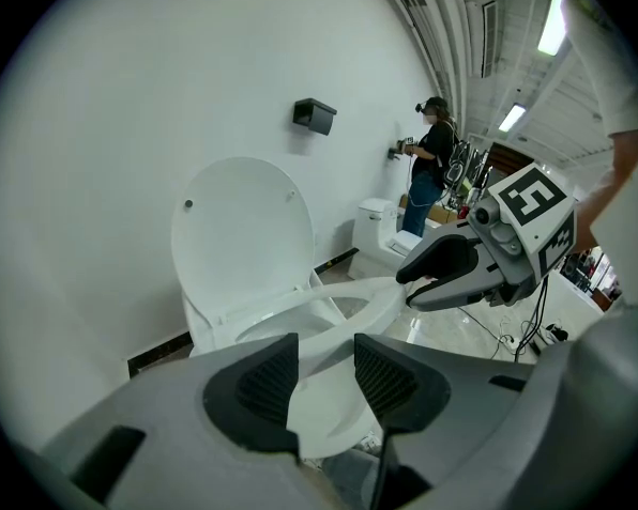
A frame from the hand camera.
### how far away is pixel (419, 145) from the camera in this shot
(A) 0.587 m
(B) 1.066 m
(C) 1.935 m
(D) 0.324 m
B

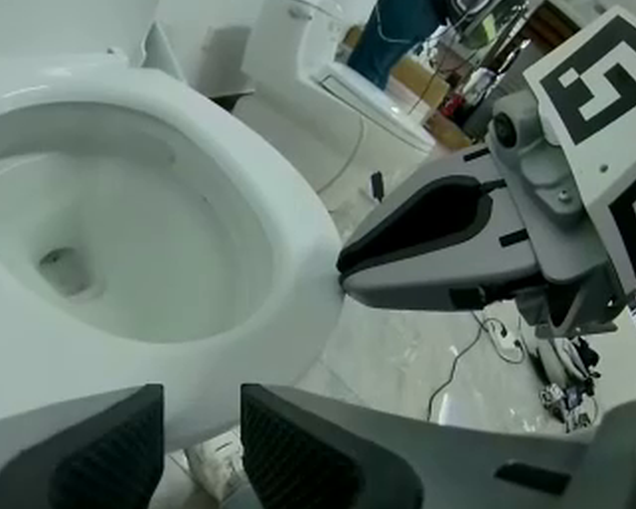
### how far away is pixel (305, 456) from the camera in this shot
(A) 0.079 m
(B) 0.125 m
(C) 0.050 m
A

